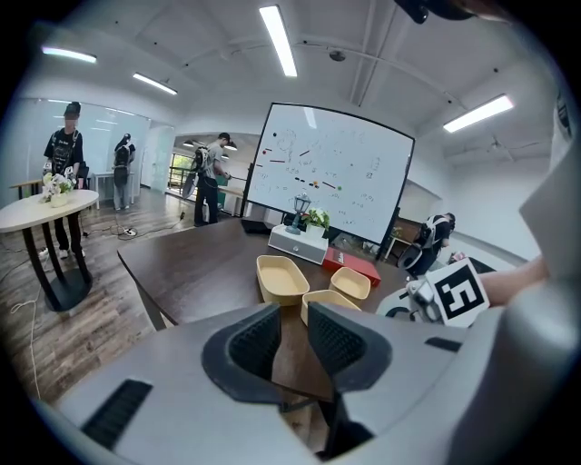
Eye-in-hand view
What's the spatial distance between the spot at <210, 118> and the spot at <306, 167>, in mm? Leave out the unit.
4291
What's the spatial distance between the spot at <190, 233> and the spot at <257, 137>, in mm? Leave out the unit.
3592
What's the spatial distance between the spot at <414, 221> and the spot at <353, 124>, in mm? Leave out the unit.
3819
How far into the scene is the spot at <306, 167>, counting from the camera, in mm? Leave out the unit.
981
The spot at <353, 124> — depth, in mm? Leave out the unit.
818
Estimate how far from the lens the spot at <210, 118> is. Report lengths in mm. Leave out the unit.
2951
Quick sanity check: the spot at <190, 233> more than 300 mm out from the camera? Reply YES or NO.
YES
What's the camera depth reading for the spot at <257, 137>, in mm? Leave out the unit.
3055
